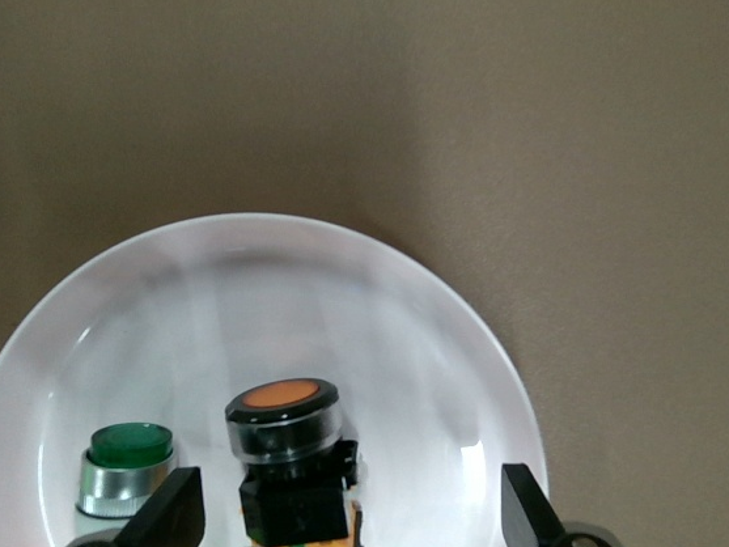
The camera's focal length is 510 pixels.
How far do you reckon point (313,296) is from point (189,295)? (Unit: mm) Reply in plain English.
roughly 40 millimetres
Report the depth value at point (607,344). (Unit: mm) Reply in plain English.
It's 169 millimetres away.
Compute the depth of point (500,448) in camera coordinates. (Unit: mm) Reply in plain English.
The camera is 161 millimetres from point (500,448).
Find the distance between point (401,471) and the camera. (Unit: mm) Reply in plain English.
Point (401,471) sits about 165 millimetres away.
